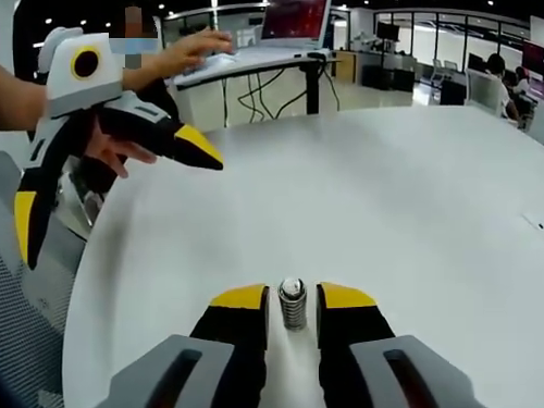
Q: I need to know which of pixel 286,165 and pixel 322,275 is farther from the camera.
A: pixel 286,165
Q: Tell which is farther away: pixel 436,53 or pixel 398,189.
A: pixel 436,53
Q: need distance pixel 126,93 to pixel 152,288
I need it in cm. Number only.
A: 18.6
Q: How much further from the camera does pixel 317,159 appear to be than pixel 126,93? I need it in cm. Number only.
A: 16.3
Q: For this image, is pixel 152,288 less than 30 centimetres away from the camera?
A: yes
Q: In the actual world, pixel 286,165 is how far from pixel 436,53? I need it in cm. Number only.
A: 599.7
Q: What's the as-the-crow-flies distance from pixel 317,159 to pixel 398,189? I need it in cm. Number only.
A: 13.0
